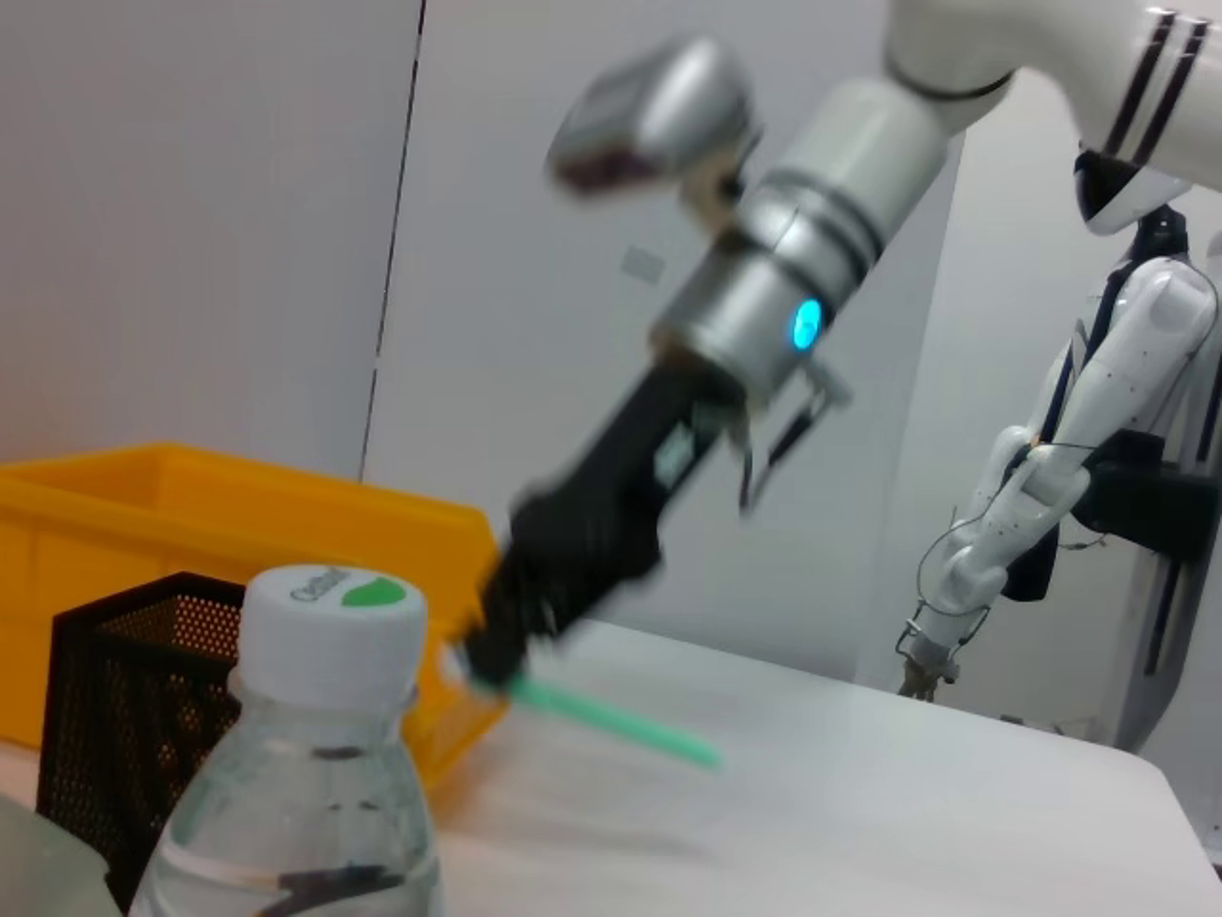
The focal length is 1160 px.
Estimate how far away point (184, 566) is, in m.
0.46
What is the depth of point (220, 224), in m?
0.66
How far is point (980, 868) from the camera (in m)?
0.53
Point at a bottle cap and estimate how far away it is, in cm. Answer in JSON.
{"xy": [333, 635], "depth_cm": 19.1}
